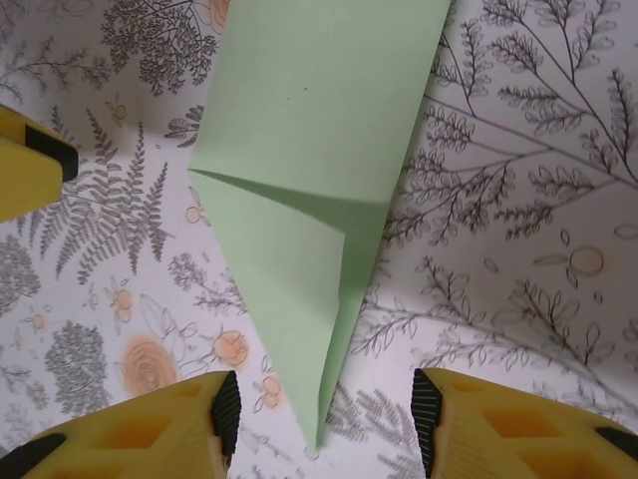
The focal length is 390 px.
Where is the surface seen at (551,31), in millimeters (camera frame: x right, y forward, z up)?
(73, 123, 66)

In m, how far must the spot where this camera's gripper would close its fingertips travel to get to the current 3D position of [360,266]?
0.066

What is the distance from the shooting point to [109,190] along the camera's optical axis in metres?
0.211

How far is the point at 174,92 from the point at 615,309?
20.0 centimetres

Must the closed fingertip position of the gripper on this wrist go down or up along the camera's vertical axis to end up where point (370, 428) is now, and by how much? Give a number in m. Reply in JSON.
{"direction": "down", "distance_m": 0.040}

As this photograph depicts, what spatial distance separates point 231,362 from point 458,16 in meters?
0.168

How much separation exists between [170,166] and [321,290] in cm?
9.9

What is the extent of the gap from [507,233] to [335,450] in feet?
0.362

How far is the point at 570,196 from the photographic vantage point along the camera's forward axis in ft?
0.402

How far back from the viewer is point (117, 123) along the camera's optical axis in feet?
0.676

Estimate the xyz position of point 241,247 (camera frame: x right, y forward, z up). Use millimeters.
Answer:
(-36, 176, -4)

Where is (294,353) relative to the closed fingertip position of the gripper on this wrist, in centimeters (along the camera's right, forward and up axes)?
(-1.3, 7.3, -1.3)

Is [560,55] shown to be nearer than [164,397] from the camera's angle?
No

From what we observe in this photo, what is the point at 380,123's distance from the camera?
147mm

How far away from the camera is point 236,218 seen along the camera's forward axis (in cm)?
17.6

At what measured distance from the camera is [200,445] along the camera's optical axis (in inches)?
2.62

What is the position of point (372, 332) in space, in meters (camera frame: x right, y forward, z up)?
(0.020, 0.152, -0.036)

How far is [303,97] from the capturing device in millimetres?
160

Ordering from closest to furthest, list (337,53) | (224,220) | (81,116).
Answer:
(337,53) < (224,220) < (81,116)

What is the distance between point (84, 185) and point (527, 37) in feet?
0.740

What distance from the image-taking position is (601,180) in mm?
119

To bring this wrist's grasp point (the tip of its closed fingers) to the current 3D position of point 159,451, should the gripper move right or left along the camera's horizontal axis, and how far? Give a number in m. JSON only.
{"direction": "left", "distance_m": 0.026}

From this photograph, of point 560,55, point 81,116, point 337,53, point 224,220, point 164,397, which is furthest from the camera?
point 81,116

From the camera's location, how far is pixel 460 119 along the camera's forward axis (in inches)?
5.32

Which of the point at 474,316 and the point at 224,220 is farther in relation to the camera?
the point at 224,220

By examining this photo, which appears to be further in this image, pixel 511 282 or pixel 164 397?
pixel 511 282

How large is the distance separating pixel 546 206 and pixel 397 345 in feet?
0.234
